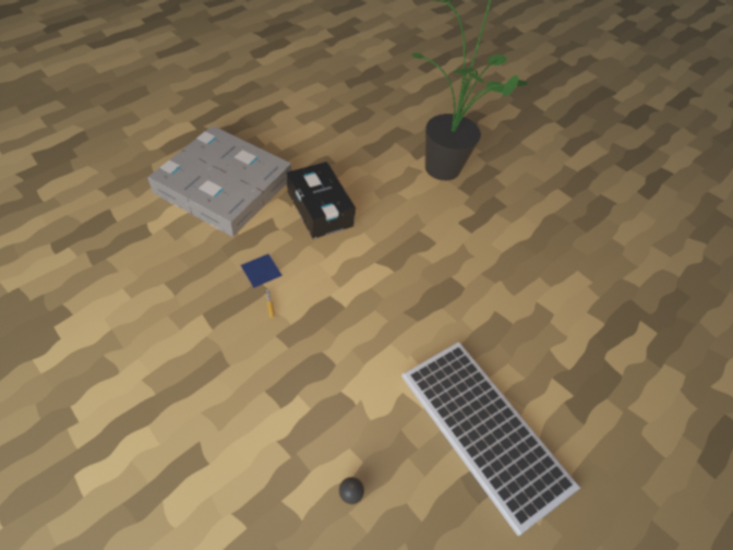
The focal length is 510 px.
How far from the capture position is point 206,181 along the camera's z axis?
109.7 cm

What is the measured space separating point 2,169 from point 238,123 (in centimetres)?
55.8

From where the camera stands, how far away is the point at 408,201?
118.7cm

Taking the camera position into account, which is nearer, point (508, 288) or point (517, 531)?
point (517, 531)

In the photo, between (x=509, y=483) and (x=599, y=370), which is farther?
(x=599, y=370)

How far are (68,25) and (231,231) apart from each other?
39.62 inches

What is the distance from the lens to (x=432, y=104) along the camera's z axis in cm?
141.2

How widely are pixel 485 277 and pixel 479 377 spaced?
0.238 meters

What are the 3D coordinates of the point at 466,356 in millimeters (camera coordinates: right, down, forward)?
(181, 148, 946)

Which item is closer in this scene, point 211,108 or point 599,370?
point 599,370

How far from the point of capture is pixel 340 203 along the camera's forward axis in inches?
42.40

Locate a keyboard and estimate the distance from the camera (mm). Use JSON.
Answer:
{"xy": [491, 438], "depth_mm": 861}

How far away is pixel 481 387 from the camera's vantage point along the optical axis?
0.915 metres

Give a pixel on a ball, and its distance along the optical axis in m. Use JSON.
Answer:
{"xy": [351, 490], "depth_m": 0.767}

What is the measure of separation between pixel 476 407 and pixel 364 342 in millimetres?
227

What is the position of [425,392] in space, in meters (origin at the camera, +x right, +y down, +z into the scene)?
(0.102, 0.203, 0.896)

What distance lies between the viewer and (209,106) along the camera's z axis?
52.17 inches

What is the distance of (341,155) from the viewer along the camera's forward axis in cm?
125.8

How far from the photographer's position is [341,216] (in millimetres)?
1077

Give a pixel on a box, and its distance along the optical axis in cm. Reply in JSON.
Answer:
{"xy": [220, 179], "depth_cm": 110.5}
